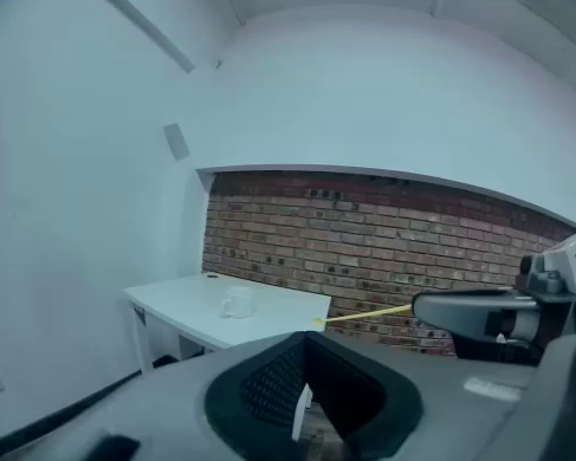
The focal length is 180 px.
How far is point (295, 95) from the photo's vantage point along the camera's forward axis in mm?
882

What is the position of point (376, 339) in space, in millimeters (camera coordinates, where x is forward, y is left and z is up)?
(782, -473, -581)

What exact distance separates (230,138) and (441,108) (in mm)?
1153

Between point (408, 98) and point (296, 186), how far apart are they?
0.761 meters

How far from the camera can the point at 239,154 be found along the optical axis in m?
0.949

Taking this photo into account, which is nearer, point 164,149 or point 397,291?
point 397,291

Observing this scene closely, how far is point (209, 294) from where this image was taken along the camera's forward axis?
0.703 metres

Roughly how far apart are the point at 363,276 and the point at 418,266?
29.0 centimetres

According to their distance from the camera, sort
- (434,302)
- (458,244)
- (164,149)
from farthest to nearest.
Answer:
1. (164,149)
2. (458,244)
3. (434,302)

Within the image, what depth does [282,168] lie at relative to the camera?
3.051 ft

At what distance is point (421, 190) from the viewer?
79.1 centimetres

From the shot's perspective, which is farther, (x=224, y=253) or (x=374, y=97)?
(x=224, y=253)

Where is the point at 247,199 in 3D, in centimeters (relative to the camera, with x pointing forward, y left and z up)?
(107.8, 24.4, 19.3)

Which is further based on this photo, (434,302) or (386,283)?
(386,283)

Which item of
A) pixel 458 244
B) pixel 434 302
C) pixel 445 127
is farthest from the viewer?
pixel 458 244

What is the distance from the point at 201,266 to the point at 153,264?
31.4cm

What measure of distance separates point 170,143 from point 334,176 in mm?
994

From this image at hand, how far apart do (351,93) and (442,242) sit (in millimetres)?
902

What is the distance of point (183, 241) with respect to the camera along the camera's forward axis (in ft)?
3.293

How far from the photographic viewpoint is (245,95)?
0.982 m

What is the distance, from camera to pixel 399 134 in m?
0.703

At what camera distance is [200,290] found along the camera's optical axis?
73.8cm

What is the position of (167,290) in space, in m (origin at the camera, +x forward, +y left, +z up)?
(0.662, 0.520, -0.244)
